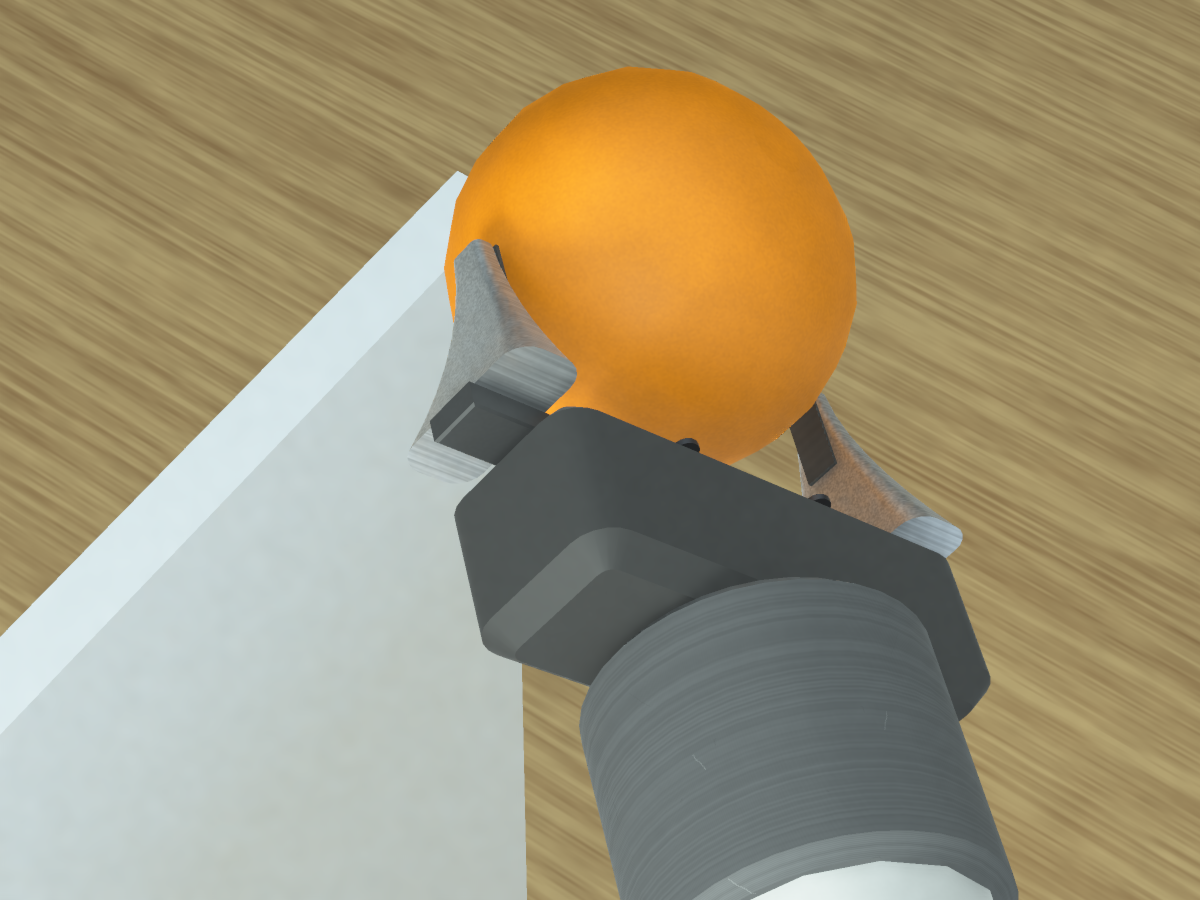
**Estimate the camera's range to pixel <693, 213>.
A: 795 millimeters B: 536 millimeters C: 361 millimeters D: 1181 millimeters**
B

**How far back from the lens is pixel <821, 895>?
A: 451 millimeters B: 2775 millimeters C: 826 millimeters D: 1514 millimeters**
A

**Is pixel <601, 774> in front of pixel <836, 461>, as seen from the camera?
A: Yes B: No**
A

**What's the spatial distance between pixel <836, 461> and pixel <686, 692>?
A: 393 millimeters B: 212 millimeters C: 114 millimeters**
C

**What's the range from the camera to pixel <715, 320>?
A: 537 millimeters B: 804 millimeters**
A

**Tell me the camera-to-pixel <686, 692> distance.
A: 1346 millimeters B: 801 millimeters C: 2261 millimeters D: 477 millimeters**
D

